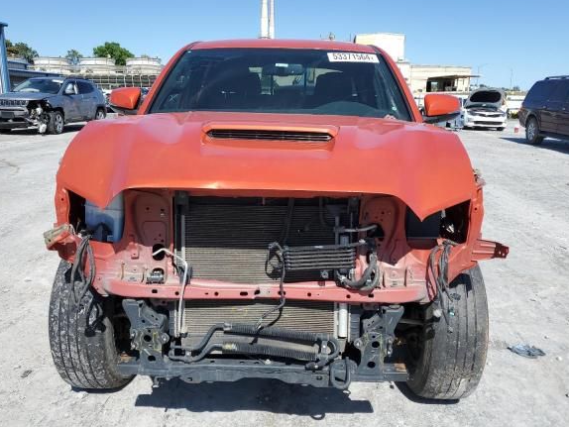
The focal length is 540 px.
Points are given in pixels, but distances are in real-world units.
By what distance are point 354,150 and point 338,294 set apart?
2.15 ft

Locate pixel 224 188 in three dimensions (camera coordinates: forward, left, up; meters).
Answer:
(2.24, 0.25, 0.10)

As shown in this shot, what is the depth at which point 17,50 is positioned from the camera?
7008 cm

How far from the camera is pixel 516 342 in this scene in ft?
12.8

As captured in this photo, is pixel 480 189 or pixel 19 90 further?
pixel 19 90

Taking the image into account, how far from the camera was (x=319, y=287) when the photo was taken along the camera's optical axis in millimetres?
2485

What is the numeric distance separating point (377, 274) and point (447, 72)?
162 feet

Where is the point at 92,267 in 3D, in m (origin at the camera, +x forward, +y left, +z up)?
(2.48, 0.88, -0.25)

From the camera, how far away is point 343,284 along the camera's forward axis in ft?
8.14

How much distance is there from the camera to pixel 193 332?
2.65 meters

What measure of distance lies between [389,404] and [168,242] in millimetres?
1605

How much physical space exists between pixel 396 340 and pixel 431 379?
10.8 inches

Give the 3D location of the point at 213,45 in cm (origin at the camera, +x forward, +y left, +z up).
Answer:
(416, 54, 129)

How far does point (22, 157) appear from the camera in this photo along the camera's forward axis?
39.8 feet

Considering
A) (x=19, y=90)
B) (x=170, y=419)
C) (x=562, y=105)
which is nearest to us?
(x=170, y=419)

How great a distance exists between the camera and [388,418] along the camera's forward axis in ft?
9.78

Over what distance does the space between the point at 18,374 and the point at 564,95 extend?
15366mm

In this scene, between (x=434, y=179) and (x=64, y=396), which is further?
(x=64, y=396)

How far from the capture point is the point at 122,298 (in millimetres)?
2777

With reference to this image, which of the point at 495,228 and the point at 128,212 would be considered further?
the point at 495,228

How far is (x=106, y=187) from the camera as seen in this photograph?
7.56 feet

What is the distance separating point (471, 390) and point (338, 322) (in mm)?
965

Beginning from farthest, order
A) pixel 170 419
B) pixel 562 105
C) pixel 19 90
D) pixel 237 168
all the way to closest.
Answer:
1. pixel 19 90
2. pixel 562 105
3. pixel 170 419
4. pixel 237 168
